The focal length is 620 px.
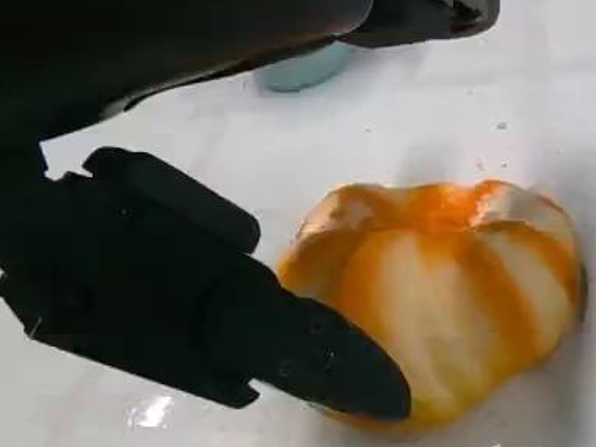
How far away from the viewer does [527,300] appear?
180 millimetres

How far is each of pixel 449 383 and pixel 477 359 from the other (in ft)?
0.035

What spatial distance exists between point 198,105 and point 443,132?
16.7cm

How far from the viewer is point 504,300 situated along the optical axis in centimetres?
17.8

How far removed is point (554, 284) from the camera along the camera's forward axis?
0.609 ft

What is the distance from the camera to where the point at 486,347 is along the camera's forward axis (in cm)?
17.7

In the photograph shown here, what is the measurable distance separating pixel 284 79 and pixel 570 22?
16.0cm

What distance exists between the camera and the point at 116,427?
0.249 meters

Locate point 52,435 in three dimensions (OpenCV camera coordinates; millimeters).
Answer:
(-94, 83, 260)

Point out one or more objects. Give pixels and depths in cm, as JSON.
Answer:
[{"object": "bread", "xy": [438, 295], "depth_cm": 17.6}]

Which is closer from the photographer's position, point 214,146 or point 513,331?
point 513,331

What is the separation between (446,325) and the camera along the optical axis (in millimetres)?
175

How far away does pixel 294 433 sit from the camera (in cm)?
21.7

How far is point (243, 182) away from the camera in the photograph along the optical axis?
320mm

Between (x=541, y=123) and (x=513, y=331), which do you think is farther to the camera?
(x=541, y=123)

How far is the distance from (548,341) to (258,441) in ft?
0.343

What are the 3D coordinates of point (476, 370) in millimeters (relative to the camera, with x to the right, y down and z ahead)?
(52, 43, 177)

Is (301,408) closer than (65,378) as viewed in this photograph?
Yes
